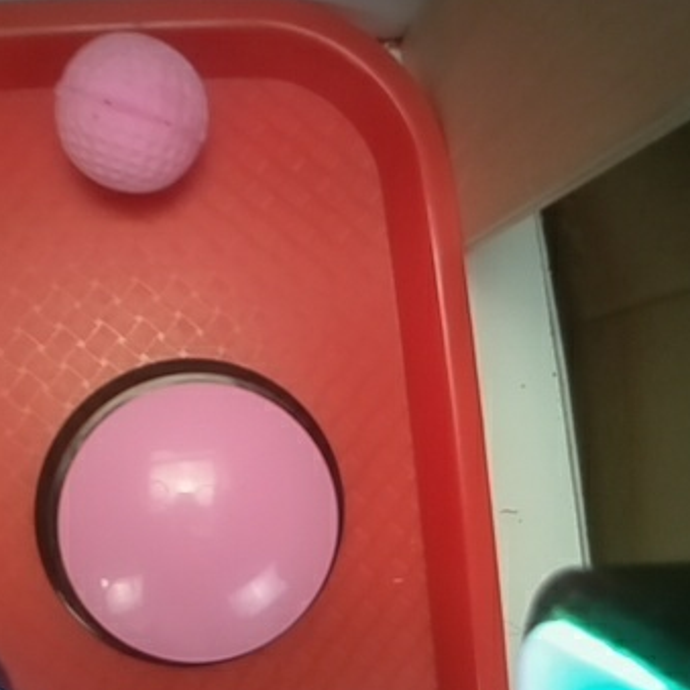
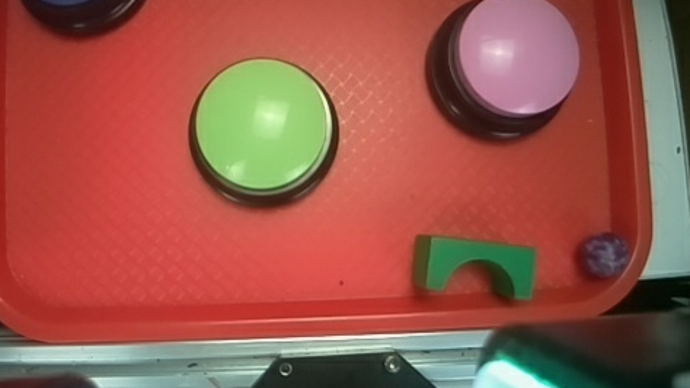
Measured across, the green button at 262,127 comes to 0.083 meters.
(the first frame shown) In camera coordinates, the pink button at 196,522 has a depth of 0.172 meters.
